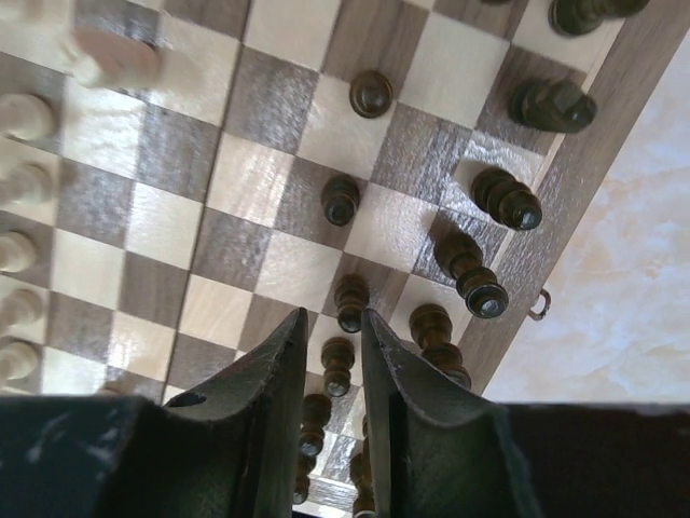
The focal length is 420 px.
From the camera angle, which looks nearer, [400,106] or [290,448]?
[290,448]

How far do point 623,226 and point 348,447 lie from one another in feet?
0.554

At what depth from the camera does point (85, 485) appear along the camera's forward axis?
3.0cm

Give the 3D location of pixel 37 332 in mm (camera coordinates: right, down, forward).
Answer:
(-143, 33, 194)

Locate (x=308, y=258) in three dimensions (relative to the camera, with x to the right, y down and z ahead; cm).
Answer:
(-1.5, -0.2, 17.6)

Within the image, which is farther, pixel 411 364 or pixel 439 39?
pixel 439 39

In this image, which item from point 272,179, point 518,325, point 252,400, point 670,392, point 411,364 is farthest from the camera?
point 670,392

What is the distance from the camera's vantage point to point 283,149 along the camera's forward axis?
0.160 m

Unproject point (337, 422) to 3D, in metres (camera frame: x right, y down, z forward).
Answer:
(-0.003, 0.079, 0.207)

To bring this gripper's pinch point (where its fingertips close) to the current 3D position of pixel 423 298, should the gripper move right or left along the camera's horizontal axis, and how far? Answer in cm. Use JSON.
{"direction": "right", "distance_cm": 3.7}

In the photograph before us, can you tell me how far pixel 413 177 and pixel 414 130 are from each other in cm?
1.8

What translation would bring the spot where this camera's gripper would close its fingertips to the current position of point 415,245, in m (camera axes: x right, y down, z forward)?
(0.033, -0.027, 0.024)

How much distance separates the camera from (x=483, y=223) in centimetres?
16.9

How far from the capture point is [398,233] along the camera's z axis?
0.560ft

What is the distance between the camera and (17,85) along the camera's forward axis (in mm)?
155

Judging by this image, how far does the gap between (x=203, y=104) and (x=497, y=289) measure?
0.122 meters

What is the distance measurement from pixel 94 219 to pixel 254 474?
152 millimetres

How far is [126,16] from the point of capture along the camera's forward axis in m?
0.145

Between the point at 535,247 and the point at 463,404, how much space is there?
0.395 feet

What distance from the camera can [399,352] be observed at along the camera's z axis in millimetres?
102

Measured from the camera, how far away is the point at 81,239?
17.6cm

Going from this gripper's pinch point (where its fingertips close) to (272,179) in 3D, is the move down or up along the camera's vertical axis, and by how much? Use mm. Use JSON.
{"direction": "up", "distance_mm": 52}

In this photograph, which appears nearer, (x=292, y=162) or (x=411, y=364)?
(x=411, y=364)

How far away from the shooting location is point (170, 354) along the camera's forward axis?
0.195 meters

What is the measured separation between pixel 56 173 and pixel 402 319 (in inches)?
6.05

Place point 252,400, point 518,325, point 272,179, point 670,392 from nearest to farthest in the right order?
point 252,400
point 272,179
point 518,325
point 670,392

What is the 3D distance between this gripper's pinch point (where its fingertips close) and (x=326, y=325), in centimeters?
3.9
